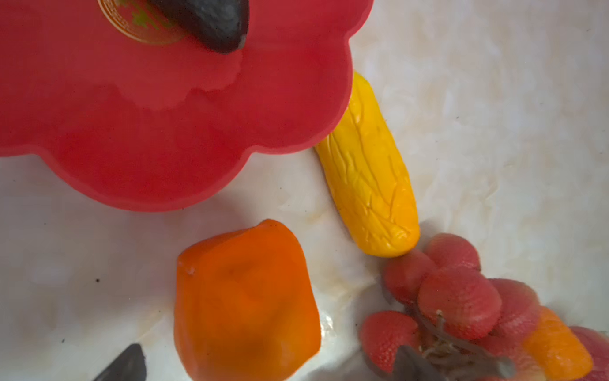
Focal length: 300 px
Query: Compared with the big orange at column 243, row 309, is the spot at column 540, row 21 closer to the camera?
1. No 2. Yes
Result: 1
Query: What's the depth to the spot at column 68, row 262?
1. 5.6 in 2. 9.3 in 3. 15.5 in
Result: 1
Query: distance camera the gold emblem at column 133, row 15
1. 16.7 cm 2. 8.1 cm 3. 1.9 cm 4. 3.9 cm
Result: 1
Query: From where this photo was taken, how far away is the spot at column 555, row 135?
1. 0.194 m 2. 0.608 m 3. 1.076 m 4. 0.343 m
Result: 4
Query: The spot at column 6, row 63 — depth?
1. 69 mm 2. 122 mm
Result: 2
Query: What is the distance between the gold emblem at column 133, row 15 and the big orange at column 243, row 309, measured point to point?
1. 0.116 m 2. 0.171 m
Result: 2
